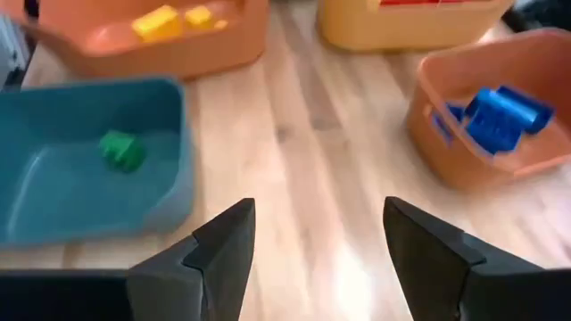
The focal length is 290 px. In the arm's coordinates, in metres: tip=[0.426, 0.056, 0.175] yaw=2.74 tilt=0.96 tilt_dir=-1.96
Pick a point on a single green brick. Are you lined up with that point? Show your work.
Single green brick: pixel (120, 149)
Going straight down, the gripper lands at: (305, 297)
Gap right in the picture ~ -0.186 m
Gap up in the picture ~ 0.129 m
Picture right, in the arm's axes = (cos(yaw), sin(yaw)) = (cos(2.74), sin(2.74)) = (-0.920, 0.391)
Picture up, in the arm's axes = (-sin(yaw), cos(yaw)) = (-0.391, -0.920)
Move = gap right * picture right + gap up * picture up = -0.186 * (-0.920, 0.391) + 0.129 * (-0.391, -0.920) = (0.121, -0.191) m
Target = tip + move = (0.426, 0.056) + (0.121, -0.191) = (0.547, -0.135) m
Length of the move = sqrt(0.121**2 + (-0.191)**2) = 0.226 m
Lined up (within 0.02 m)? 0.226 >= 0.02, so no
